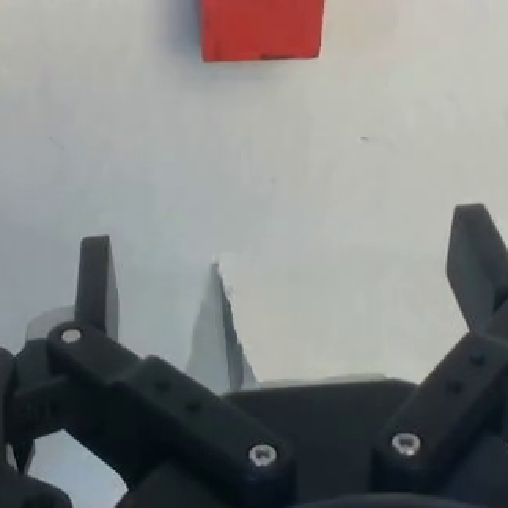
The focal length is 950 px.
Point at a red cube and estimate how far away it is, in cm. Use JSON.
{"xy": [261, 22], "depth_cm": 38.9}
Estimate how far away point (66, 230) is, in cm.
50.5
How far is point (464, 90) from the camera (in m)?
0.460
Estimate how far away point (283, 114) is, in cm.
46.6
